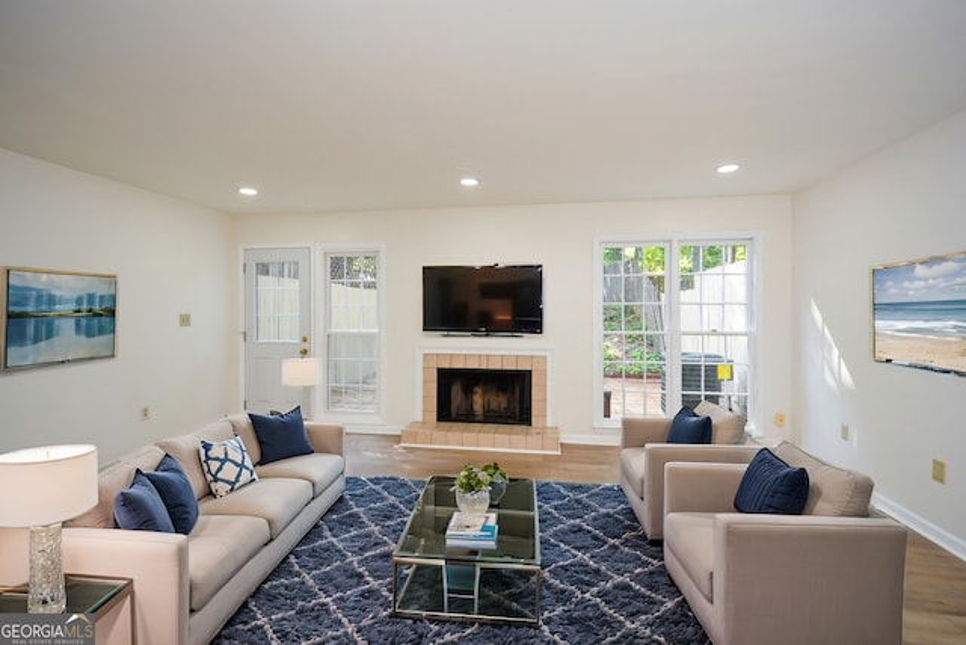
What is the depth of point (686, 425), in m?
3.203
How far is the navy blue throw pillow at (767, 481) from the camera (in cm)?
219.3
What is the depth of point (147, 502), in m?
1.958
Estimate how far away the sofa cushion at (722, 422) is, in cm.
318.8
